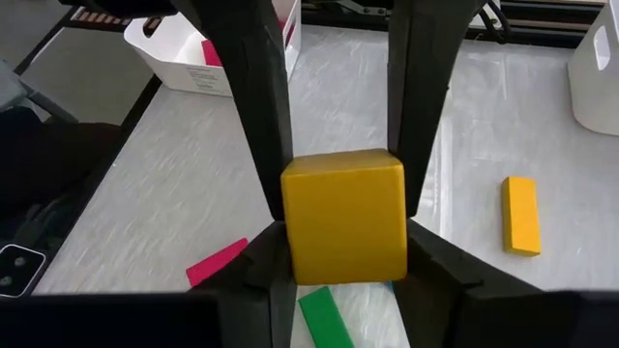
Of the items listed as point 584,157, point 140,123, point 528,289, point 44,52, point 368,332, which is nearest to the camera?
point 528,289

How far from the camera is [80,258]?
328 millimetres

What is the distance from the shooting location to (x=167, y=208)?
347 mm

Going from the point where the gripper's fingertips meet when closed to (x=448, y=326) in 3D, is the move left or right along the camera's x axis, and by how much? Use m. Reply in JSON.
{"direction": "right", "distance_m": 0.018}

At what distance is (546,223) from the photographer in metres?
0.305

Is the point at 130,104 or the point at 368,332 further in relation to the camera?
the point at 130,104

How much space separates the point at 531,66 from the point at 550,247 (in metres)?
0.243

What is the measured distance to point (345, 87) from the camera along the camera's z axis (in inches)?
16.10

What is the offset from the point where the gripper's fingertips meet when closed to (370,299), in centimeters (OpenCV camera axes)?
(4.6, 9.5, 17.7)

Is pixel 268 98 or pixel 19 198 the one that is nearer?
pixel 268 98

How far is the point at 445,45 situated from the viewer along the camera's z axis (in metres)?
0.078

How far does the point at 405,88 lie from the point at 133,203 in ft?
1.166

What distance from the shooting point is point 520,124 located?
0.362 meters

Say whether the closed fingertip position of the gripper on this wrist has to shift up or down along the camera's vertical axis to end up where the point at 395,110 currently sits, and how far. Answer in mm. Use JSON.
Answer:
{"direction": "up", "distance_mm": 36}

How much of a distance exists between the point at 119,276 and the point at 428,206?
1.056 feet

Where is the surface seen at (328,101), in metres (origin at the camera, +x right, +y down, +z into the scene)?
(0.025, -0.091, 0.401)

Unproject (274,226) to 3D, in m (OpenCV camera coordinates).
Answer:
(-0.010, 0.016, 0.093)

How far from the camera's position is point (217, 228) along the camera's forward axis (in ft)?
1.086

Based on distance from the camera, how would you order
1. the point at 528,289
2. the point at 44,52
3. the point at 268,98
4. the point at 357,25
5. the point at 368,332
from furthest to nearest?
the point at 44,52, the point at 357,25, the point at 368,332, the point at 268,98, the point at 528,289

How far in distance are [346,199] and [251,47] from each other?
0.047m

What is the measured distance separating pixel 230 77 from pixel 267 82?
1.0 cm

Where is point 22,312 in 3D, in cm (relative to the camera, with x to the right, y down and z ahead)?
(-3.3, 1.6, 3.6)

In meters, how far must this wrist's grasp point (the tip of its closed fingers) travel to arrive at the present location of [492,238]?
0.260

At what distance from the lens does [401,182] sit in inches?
3.06

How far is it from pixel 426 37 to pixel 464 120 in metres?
0.332

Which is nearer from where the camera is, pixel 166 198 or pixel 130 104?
pixel 166 198

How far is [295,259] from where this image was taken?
0.081 meters
